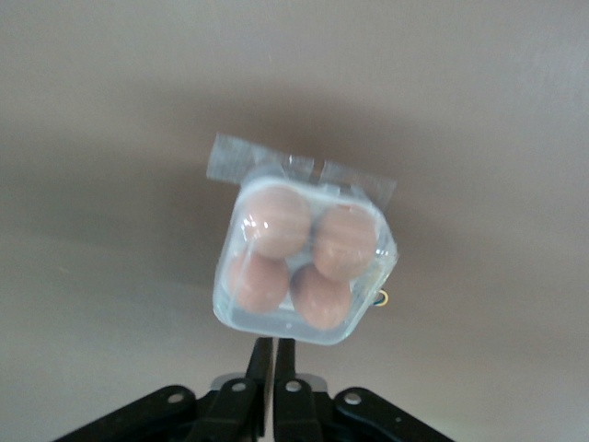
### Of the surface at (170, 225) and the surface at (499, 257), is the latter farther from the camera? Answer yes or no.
Yes.

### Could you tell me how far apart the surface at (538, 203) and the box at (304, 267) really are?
~19.4 centimetres.

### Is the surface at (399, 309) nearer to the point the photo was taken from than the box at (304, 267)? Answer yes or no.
No.

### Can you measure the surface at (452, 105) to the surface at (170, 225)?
~21.0 centimetres.

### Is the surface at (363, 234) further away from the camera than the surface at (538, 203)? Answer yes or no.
No.

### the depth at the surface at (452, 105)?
~23.4 centimetres.

